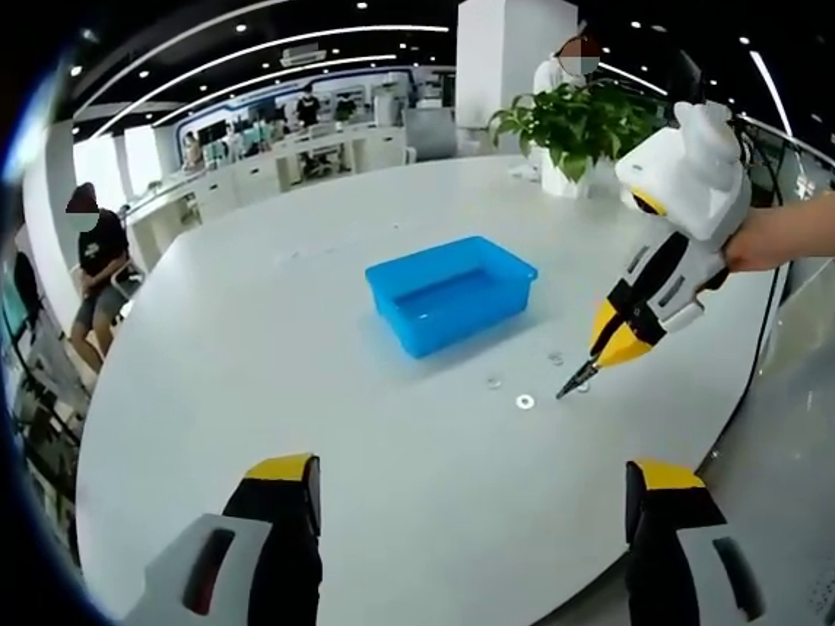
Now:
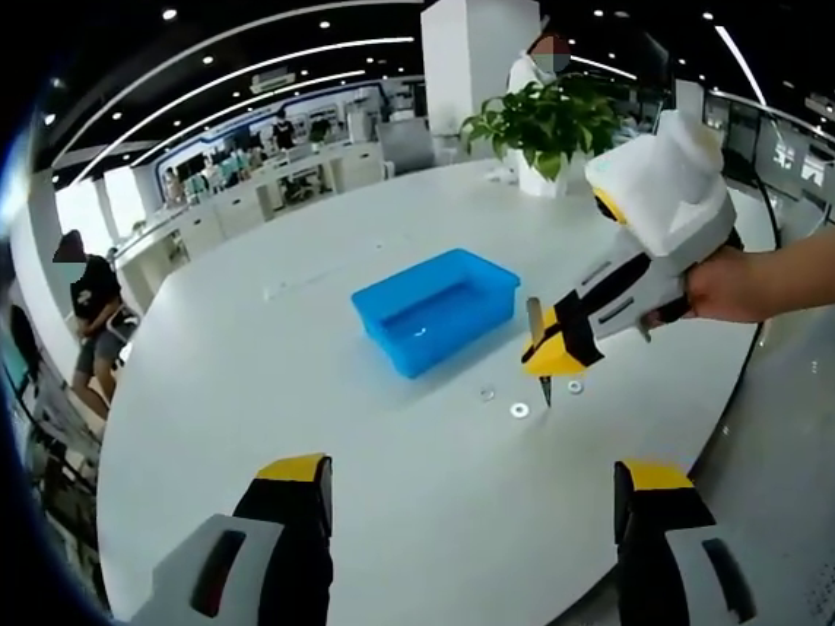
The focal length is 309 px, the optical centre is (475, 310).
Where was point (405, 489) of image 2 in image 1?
[401, 470]
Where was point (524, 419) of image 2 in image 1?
[529, 411]
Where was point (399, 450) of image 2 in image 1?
[399, 429]
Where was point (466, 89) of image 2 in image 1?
[496, 84]
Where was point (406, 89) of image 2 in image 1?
[436, 78]
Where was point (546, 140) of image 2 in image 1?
[574, 142]
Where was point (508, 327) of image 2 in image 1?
[520, 318]
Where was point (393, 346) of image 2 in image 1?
[403, 325]
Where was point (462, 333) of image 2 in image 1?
[474, 319]
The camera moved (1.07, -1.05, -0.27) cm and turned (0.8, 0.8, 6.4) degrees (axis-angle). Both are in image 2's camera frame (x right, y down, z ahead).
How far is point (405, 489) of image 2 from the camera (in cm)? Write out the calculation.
Same point in image 1: (401, 470)
Lens distortion: too large to triangulate
Estimated depth: about 22.0 cm
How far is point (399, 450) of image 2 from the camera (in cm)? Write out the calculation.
Same point in image 1: (399, 429)
Lens distortion: too large to triangulate
Estimated depth: about 25.0 cm
